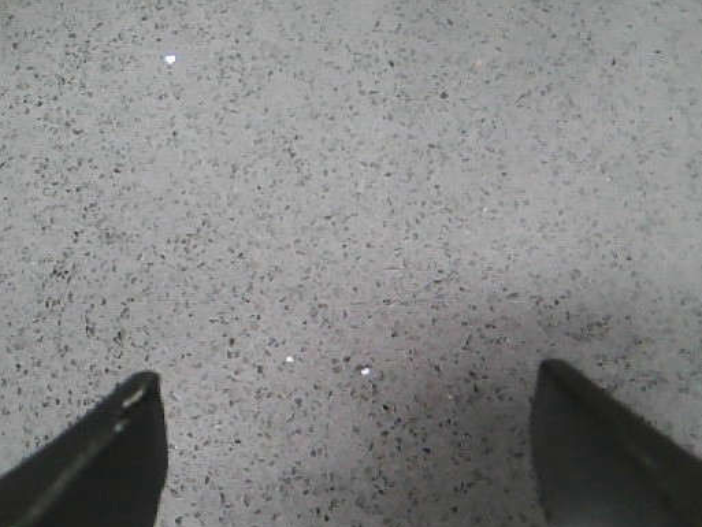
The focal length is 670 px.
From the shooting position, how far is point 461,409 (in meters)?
0.243

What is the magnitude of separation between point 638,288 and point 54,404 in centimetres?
21.9

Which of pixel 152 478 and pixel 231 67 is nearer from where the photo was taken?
pixel 152 478

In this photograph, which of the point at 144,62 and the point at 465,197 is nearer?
the point at 465,197

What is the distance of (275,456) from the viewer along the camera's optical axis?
23.9 centimetres

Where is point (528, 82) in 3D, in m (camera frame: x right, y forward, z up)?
(0.075, 0.284, 0.077)

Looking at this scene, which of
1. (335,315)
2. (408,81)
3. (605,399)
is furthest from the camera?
(408,81)

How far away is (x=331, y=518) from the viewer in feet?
0.764

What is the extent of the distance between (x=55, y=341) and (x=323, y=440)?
4.17 inches

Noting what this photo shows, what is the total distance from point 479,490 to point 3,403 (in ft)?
0.561

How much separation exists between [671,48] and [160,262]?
0.232 meters

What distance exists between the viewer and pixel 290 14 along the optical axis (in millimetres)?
296

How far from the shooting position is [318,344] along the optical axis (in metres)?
0.251

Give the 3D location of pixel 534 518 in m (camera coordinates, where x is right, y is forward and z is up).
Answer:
(0.062, 0.233, -0.085)

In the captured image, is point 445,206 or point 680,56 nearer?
point 445,206

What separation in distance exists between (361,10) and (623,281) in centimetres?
15.9

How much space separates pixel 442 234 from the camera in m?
0.264

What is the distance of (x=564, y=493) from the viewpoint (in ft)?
0.337

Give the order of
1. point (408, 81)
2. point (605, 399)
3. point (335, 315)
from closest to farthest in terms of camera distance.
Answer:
1. point (605, 399)
2. point (335, 315)
3. point (408, 81)

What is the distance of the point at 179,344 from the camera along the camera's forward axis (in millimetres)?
251

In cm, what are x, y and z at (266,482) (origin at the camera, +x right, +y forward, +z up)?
(-2.9, 23.6, -7.5)

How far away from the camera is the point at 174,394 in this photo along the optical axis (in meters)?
0.246

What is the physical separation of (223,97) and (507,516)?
195mm
